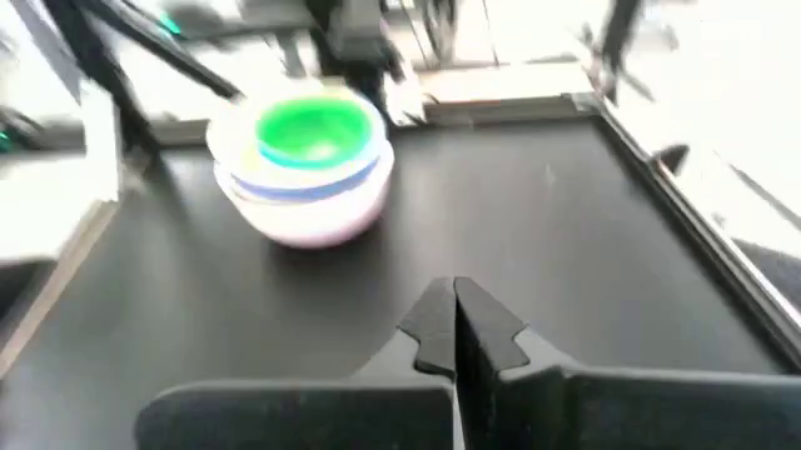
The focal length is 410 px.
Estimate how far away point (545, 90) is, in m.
0.78
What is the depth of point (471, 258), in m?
0.45
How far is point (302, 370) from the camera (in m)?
0.37
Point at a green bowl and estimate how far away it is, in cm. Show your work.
Position in the image: (313, 129)
Endpoints: (257, 133), (371, 133)
Apparent size = 371 - 257 = 114 px
Actual size ~ 12.6 cm
Depth = focal length * actual size / apparent size = 410 * 12.6 / 114 = 45.3 cm
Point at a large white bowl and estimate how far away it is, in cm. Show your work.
Position in the image: (318, 224)
Endpoints: (238, 209), (386, 194)
Apparent size = sqrt((386 - 238)**2 + (209 - 194)**2) = 149 px
Actual size ~ 16.1 cm
Depth = focal length * actual size / apparent size = 410 * 16.1 / 149 = 44.3 cm
